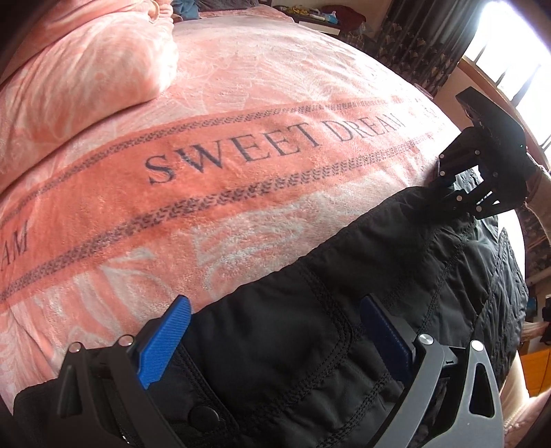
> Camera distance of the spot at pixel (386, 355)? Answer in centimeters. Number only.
7.1
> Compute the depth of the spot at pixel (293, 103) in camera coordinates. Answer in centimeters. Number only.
23.9
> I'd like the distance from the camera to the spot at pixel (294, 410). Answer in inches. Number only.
3.2
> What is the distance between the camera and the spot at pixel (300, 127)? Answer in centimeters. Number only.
21.5
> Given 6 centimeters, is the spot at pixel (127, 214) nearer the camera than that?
No.
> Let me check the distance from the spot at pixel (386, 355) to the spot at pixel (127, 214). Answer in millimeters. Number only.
187
